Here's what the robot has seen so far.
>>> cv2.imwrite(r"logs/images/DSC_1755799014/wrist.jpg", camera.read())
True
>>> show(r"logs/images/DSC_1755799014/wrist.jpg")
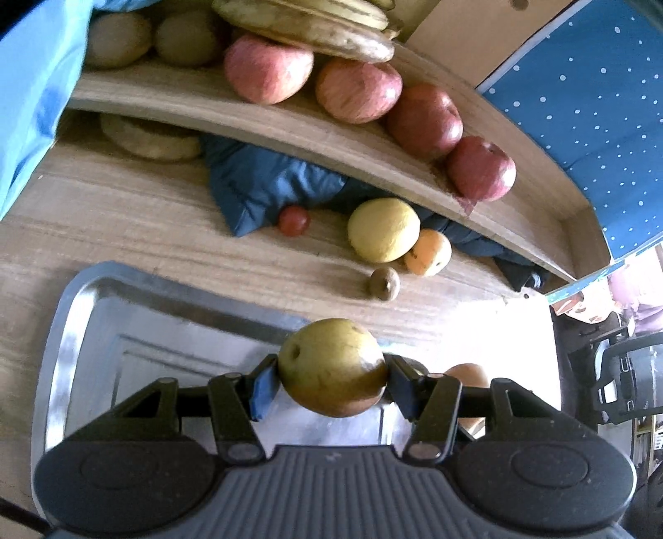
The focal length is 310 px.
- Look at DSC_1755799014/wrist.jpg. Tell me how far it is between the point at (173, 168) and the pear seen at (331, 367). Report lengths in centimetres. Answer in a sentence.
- The real-world distance between the point at (173, 168) and the pear seen at (331, 367) is approximately 21.3 cm.
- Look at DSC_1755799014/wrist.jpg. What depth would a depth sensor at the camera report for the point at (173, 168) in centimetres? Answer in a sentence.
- The distance from the camera to the point at (173, 168) is 21.9 cm.
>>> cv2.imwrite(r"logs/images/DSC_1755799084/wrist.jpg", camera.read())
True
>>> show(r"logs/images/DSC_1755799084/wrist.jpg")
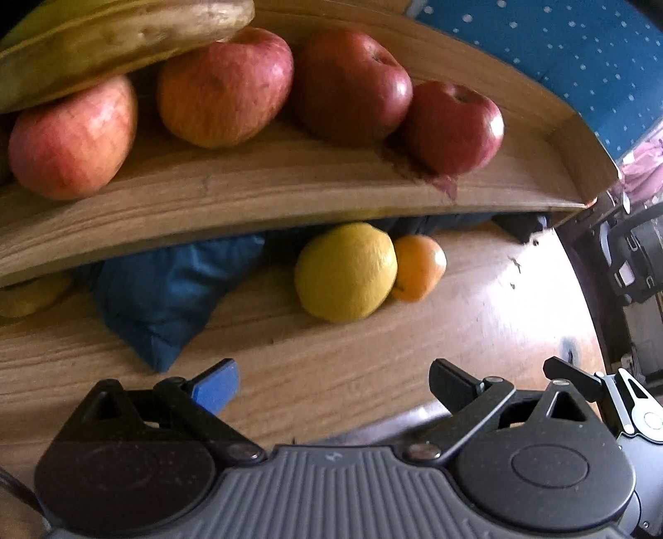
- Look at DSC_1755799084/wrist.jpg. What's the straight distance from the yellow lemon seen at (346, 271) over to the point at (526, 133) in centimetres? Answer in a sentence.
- The segment joining the yellow lemon seen at (346, 271) and the point at (526, 133) has a length of 30.2 cm.
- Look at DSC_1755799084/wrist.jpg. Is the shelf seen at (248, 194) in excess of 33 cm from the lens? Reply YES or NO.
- NO
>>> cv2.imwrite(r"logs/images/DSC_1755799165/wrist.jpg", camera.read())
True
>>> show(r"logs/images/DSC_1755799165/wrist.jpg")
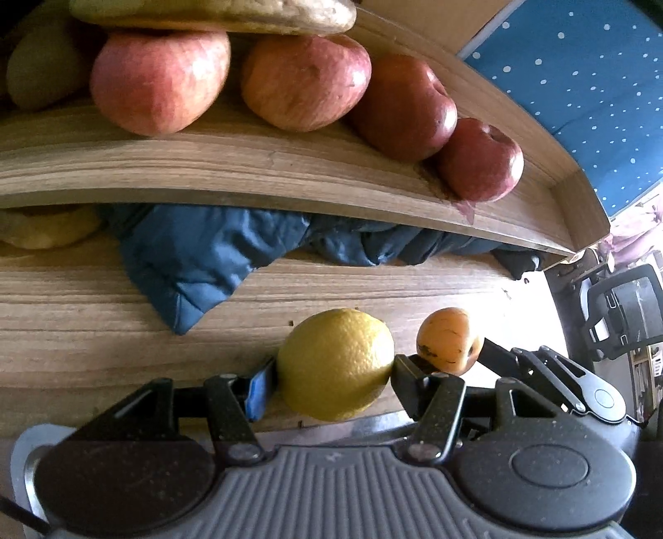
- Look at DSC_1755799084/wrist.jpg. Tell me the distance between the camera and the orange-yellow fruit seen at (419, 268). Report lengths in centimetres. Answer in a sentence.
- The distance between the lens and the orange-yellow fruit seen at (419, 268) is 18.5 cm.
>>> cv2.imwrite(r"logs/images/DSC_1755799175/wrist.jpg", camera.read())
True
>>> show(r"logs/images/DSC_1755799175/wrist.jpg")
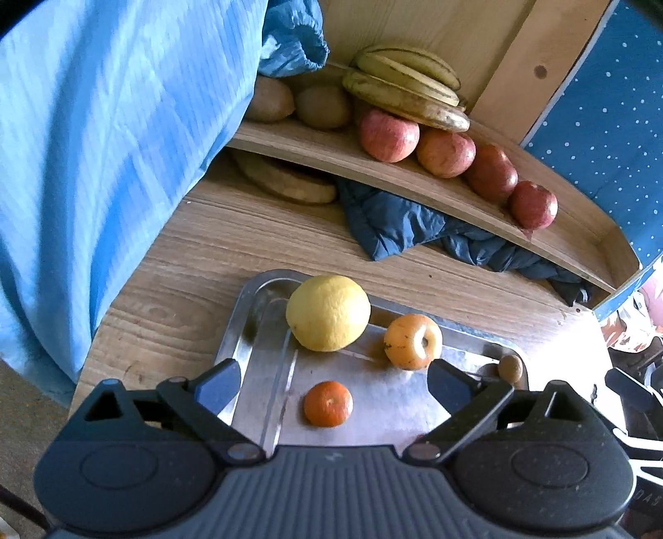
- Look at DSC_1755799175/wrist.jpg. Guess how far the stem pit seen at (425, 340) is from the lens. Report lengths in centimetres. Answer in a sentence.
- Measured from the camera, the stem pit seen at (425, 340) is 22.8 cm away.
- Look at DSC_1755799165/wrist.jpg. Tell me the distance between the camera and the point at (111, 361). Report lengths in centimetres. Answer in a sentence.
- The z-distance from the camera to the point at (111, 361) is 12.8 cm.
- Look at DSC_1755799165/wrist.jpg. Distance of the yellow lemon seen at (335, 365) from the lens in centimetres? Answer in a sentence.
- Measured from the camera, the yellow lemon seen at (335, 365) is 12.1 cm away.
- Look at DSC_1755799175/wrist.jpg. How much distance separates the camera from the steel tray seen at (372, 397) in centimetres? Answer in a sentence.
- The distance from the camera to the steel tray seen at (372, 397) is 22.2 cm.
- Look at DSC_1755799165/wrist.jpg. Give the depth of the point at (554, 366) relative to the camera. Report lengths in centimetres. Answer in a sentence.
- The camera sees the point at (554, 366) at a depth of 16.8 cm.
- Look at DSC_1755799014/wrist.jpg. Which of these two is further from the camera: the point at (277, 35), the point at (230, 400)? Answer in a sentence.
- Of the point at (277, 35) and the point at (230, 400), the one farther from the camera is the point at (277, 35).
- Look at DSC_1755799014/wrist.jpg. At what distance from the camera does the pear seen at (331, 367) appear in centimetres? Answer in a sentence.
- The pear seen at (331, 367) is at a depth of 11.8 cm.
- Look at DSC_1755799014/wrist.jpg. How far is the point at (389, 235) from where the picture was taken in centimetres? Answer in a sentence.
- Seen from the camera, the point at (389, 235) lies at a depth of 23.7 cm.
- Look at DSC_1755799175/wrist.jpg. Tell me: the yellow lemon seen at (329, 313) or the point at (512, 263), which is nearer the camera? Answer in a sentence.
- Weighing the yellow lemon seen at (329, 313) against the point at (512, 263) for camera distance, the nearer is the yellow lemon seen at (329, 313).
